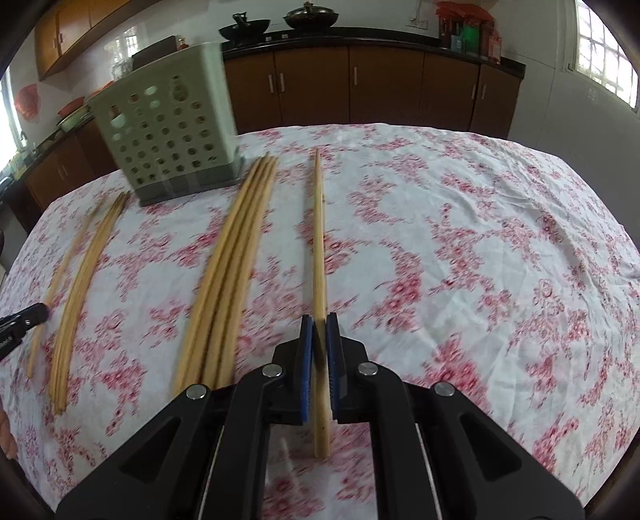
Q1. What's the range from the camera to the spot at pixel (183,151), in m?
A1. I'd say 0.182 m.

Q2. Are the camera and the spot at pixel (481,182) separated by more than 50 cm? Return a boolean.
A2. false

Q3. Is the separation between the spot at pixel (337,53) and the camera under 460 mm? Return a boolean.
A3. false

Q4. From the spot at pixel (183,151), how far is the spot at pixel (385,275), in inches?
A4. Just about 7.8 in.

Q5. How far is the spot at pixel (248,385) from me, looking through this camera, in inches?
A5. 2.6 in.

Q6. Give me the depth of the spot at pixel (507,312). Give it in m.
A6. It's 0.119 m away.

